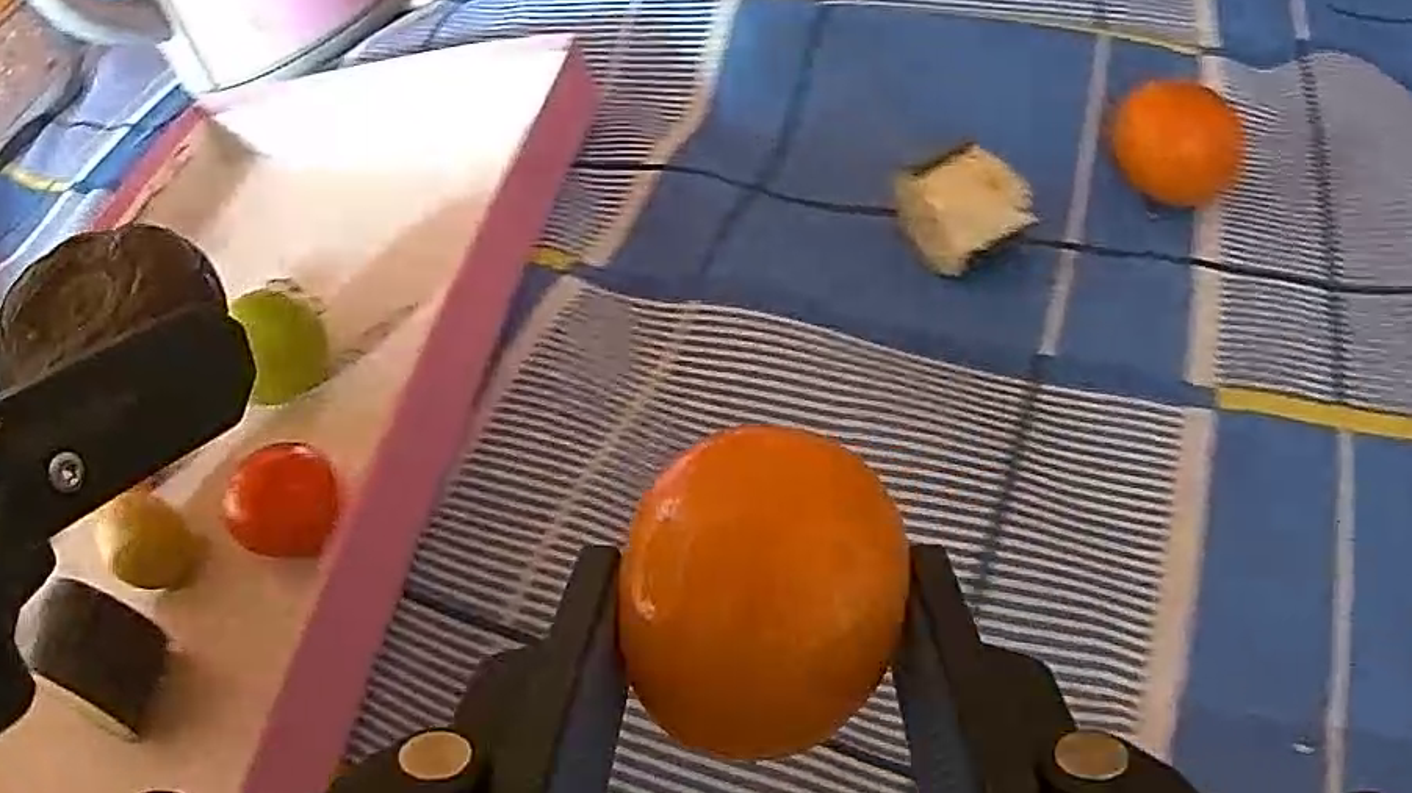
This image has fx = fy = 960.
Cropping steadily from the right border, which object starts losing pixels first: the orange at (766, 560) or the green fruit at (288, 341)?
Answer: the orange
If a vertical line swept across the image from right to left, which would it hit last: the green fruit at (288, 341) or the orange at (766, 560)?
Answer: the green fruit
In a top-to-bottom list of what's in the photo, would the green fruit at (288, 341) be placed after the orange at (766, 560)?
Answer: no
